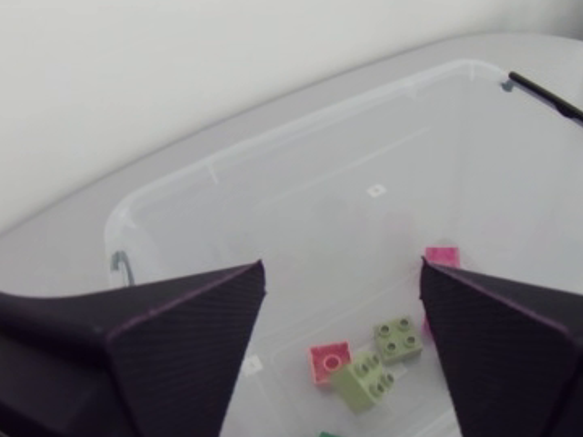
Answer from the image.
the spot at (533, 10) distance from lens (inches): 28.1
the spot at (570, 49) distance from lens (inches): 22.2
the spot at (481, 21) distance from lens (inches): 26.3
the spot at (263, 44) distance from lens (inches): 20.3
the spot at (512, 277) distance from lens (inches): 11.6
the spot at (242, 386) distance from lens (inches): 11.4
